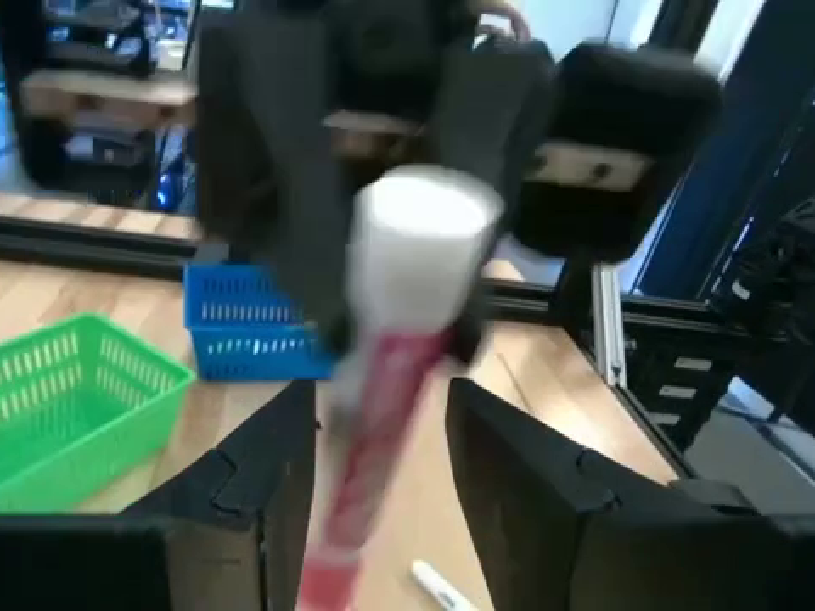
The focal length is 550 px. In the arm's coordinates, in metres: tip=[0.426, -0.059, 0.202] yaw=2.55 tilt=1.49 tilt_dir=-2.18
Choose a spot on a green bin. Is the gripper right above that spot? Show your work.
Green bin: at (16, 426)
Where the gripper would land: below the picture
Gap right in the picture ≈ -0.204 m
Gap up in the picture ≈ 0.209 m
Picture right, in the arm's axes = (cos(yaw), sin(yaw)) = (cos(2.55), sin(2.55)) = (-0.830, 0.558)
Picture up, in the arm's axes = (-sin(yaw), cos(yaw)) = (-0.558, -0.830)
Move = gap right × picture right + gap up × picture up = -0.204 × (-0.830, 0.558) + 0.209 × (-0.558, -0.830) = (0.053, -0.287) m
New position = tip + move = (0.426, -0.059) + (0.053, -0.287) = (0.479, -0.346) m
Distance to move = √(0.053² + (-0.287)²) = 0.292 m
Lined up (within 0.02 m)? 0.292 ≥ 0.02, so no
